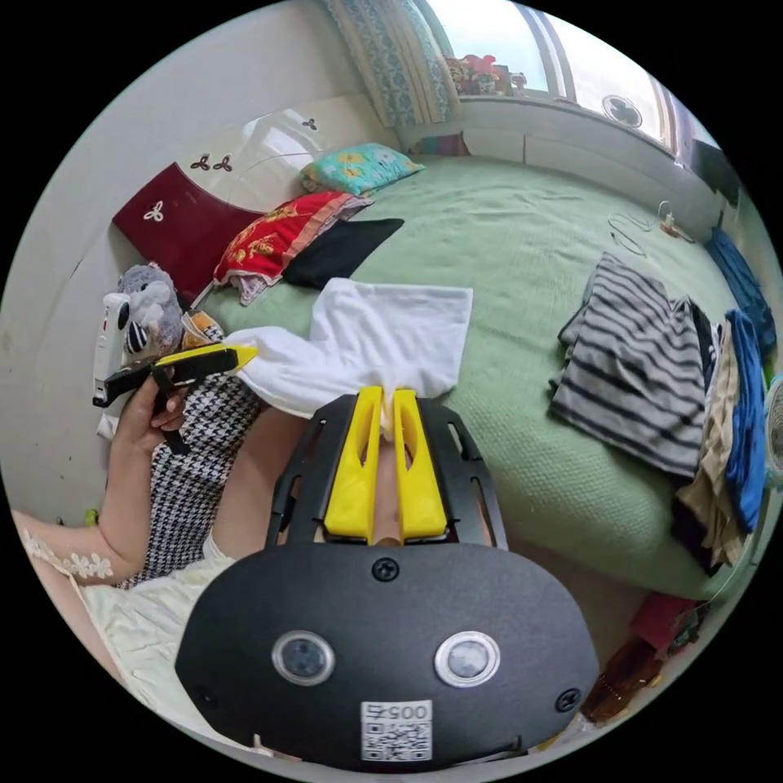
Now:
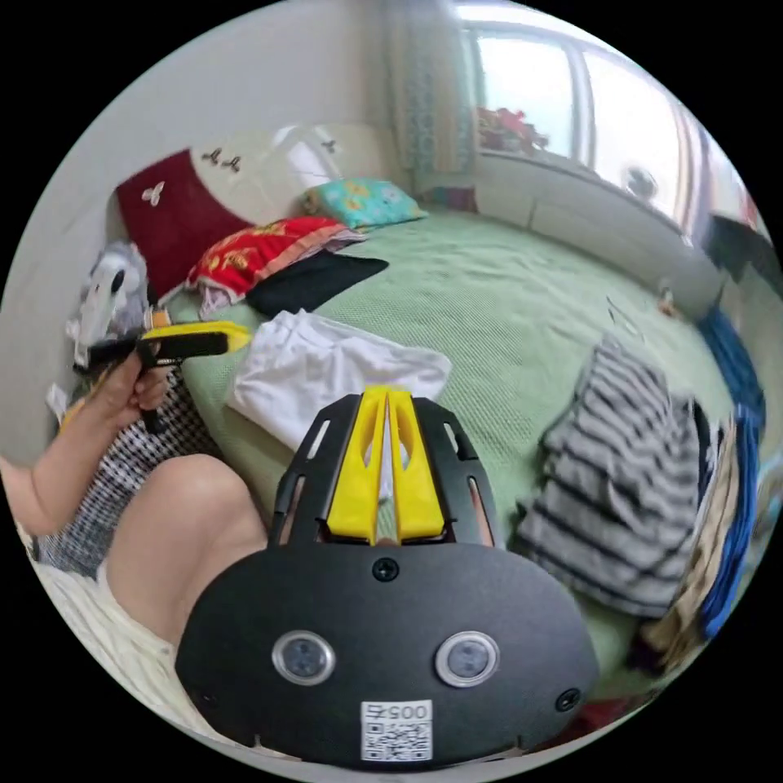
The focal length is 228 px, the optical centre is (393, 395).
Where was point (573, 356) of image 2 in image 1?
[580, 274]
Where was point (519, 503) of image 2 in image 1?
[551, 381]
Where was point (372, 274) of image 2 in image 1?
[392, 232]
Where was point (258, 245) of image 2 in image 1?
[277, 229]
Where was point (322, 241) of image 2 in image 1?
[334, 213]
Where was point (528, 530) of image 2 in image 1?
[561, 398]
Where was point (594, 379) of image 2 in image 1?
[595, 287]
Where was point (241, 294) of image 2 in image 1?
[276, 275]
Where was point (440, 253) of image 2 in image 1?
[446, 202]
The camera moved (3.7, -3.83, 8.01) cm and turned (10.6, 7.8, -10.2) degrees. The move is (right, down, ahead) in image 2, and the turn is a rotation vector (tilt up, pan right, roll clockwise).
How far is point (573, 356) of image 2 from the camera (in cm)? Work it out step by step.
In image 1: (580, 274)
Lens distortion: too large to triangulate
Estimated depth ≈ 29.2 cm
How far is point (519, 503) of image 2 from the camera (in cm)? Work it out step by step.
In image 1: (551, 381)
Lens distortion: too large to triangulate
Estimated depth ≈ 17.6 cm
